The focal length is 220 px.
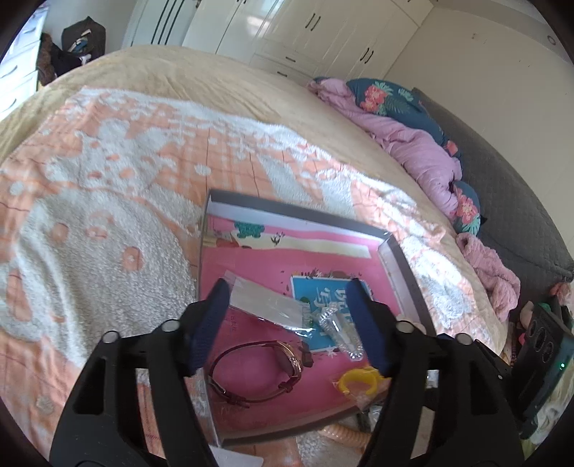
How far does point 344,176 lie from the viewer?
0.43 meters

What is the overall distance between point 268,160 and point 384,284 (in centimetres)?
28.4

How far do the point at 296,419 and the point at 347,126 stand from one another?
1165 millimetres

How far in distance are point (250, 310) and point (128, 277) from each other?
0.11m

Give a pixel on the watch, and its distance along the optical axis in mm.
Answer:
(258, 366), 157 mm

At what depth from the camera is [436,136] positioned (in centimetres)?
105.2

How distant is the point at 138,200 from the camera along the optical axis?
19.8cm

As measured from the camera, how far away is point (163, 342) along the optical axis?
0.199 ft

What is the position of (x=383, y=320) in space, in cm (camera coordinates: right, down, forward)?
(3.9, 3.7, 7.8)

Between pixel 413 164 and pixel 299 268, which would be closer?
pixel 299 268

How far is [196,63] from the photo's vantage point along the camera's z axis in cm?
71.3

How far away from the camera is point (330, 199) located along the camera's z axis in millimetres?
392

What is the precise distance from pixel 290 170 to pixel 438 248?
48.2 cm

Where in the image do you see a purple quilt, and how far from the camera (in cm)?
[412, 144], 99.3 cm

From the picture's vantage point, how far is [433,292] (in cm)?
37.3

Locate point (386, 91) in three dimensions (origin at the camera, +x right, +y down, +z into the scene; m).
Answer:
(0.578, -0.806, 1.011)

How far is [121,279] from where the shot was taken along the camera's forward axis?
0.14 m

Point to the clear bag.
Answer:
(267, 305)

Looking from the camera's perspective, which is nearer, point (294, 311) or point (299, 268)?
point (294, 311)

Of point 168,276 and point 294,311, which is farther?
point 294,311
